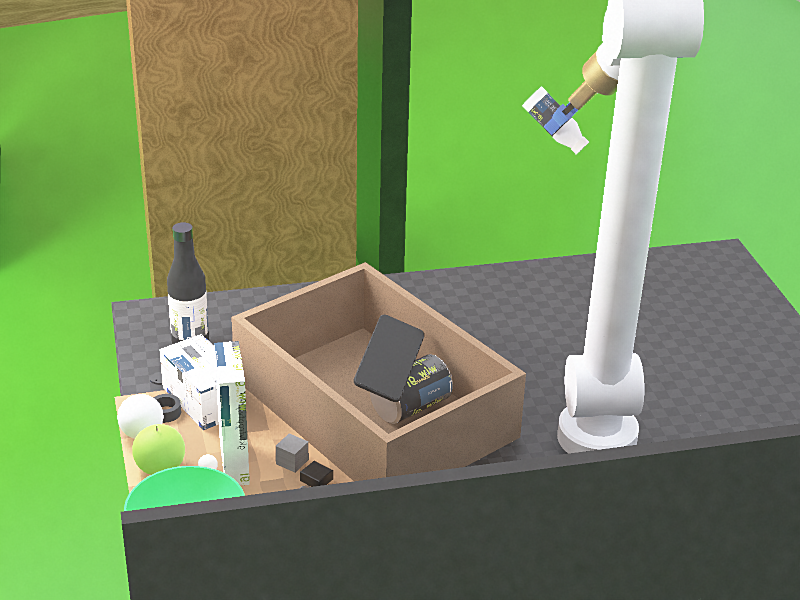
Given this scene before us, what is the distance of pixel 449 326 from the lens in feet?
7.12

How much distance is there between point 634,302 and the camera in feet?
6.43

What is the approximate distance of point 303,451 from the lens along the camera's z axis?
81.13 inches

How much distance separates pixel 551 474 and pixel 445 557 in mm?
159

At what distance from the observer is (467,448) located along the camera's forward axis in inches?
81.26

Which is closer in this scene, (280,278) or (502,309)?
(502,309)

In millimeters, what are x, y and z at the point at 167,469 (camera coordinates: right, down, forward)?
(-325, 237, 1987)

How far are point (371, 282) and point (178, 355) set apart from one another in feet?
1.11

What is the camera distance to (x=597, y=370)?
2028 millimetres

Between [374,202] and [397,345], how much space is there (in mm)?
1554

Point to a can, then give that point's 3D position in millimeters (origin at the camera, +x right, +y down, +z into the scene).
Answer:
(417,390), at (26, 135, 2130)

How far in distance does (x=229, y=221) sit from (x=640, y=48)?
1.82m

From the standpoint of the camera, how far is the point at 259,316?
2.20 m

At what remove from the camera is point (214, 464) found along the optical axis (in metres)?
2.04

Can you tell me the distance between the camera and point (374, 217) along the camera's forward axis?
370.3cm

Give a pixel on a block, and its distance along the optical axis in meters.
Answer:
(316,474), 2.028 meters

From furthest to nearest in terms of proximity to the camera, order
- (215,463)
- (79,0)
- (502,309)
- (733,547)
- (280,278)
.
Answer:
1. (79,0)
2. (280,278)
3. (502,309)
4. (215,463)
5. (733,547)

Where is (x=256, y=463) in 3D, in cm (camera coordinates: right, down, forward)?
(-20.9, 23.8, 207.4)

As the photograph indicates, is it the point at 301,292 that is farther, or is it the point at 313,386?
the point at 301,292
